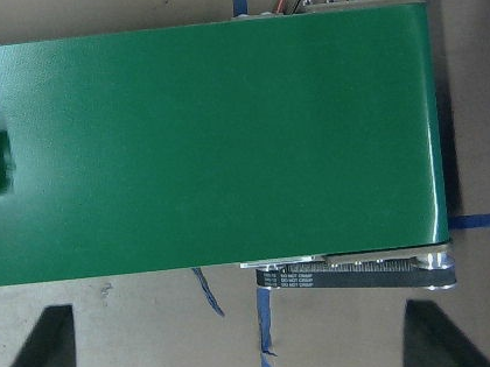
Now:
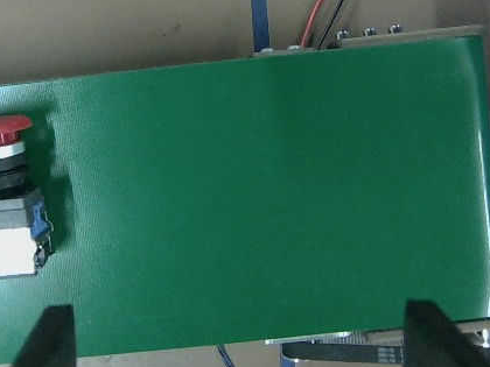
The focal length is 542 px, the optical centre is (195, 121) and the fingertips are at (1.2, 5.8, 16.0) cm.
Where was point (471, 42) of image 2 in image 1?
[417, 8]
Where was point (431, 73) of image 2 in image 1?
[381, 35]
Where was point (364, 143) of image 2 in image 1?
[323, 95]
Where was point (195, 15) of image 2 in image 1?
out of view
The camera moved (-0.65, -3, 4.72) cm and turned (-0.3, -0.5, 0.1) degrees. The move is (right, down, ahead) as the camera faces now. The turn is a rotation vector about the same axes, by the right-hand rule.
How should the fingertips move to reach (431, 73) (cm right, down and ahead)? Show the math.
Same point in image 1: (381, 35)
Lens distortion: small
Corrected for the turn = (381, 35) rotated by (0.3, 0.5, -0.1) degrees = (386, 31)
Disparity in x = 386 − 431 = -45 px
Pixels from centre = 386 − 195 = 191 px
Depth = (focal length × move right − pixels from centre × move ahead) ÷ disparity = (542 × (-0.65) − 191 × 4.72) ÷ (-45) = (-352.3 − 901.52) ÷ (-45) = -1253.82 ÷ (-45) = 27.9 cm
Right of the camera = (x − centre x) × depth ÷ focal length = (431 − 195) × 27.9 ÷ 542 = 12.1 cm
Down from the camera = (y − centre y) × depth ÷ focal length = (73 − 121) × 27.9 ÷ 542 = -2.5 cm
From the fingertips = (right, down, depth) − fingertips = (12.1, -2.5, 27.9) − (1.2, 5.8, 16.0) = (10.9, -8.3, 11.9) cm
Between the fingers? no
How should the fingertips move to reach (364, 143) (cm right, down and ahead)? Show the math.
Same point in image 1: (323, 95)
Lens distortion: small
Corrected for the turn = (323, 95) rotated by (0.3, 0.5, -0.1) degrees = (328, 92)
Disparity in y = 92 − 143 = -51 px
Pixels from centre = 92 − 121 = -29 px
Depth = (focal length × move down − pixels from centre × move ahead) ÷ disparity = (542 × (-3) − (-29) × 4.72) ÷ (-51) = (-1626 − (-136.88)) ÷ (-51) = -1489.12 ÷ (-51) = 29.2 cm
Right of the camera = (x − centre x) × depth ÷ focal length = (364 − 195) × 29.2 ÷ 542 = 9.1 cm
Down from the camera = (y − centre y) × depth ÷ focal length = (143 − 121) × 29.2 ÷ 542 = 1.2 cm
From the fingertips = (right, down, depth) − fingertips = (9.1, 1.2, 29.2) − (1.2, 5.8, 16.0) = (7.9, -4.6, 13.2) cm
Between the fingers? no
